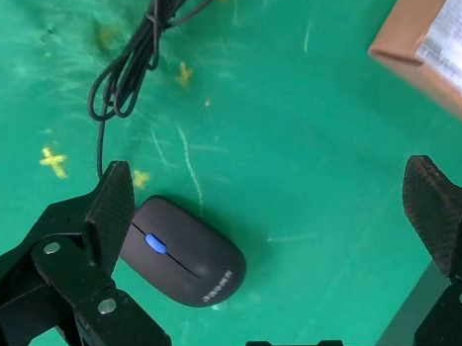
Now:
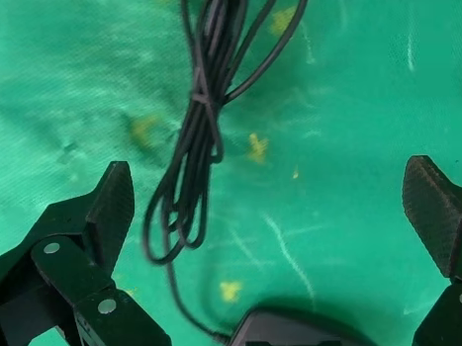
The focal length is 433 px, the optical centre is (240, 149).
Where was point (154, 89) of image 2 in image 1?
[121, 8]
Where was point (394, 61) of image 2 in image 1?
[294, 41]
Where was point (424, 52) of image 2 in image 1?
[317, 42]
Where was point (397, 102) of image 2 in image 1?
[291, 71]
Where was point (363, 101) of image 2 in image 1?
[267, 63]
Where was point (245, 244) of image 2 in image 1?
[160, 145]
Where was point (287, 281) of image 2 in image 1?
[184, 184]
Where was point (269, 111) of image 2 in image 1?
[198, 49]
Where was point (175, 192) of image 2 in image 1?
[118, 78]
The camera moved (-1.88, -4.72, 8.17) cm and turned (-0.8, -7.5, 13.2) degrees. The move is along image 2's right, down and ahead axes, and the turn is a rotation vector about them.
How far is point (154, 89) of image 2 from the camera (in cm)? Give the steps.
Same point in image 1: (121, 8)
Lens distortion: small
Without the rotation = (121, 8) rotated by (0.8, 7.5, -13.2) degrees = (151, 30)
Parallax in y = 30 - 89 = -59 px
Pixels from centre = 30 - 149 = -119 px
Depth = (focal length × move down - pixels from centre × move ahead) / parallax = (433 × (-4.72) - (-119) × 8.17) / (-59) = (-2043.76 - (-972.23)) / (-59) = -1071.53 / (-59) = 18.2 cm
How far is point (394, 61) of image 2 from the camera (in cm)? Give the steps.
Same point in image 1: (294, 41)
Lens distortion: small
Without the rotation = (294, 41) rotated by (0.8, 7.5, -13.2) degrees = (325, 16)
Parallax in x = 325 - 394 = -69 px
Pixels from centre = 325 - 240 = 85 px
Depth = (focal length × move right - pixels from centre × move ahead) / parallax = (433 × (-1.88) - 85 × 8.17) / (-69) = (-814.04 - 694.45) / (-69) = -1508.49 / (-69) = 21.9 cm
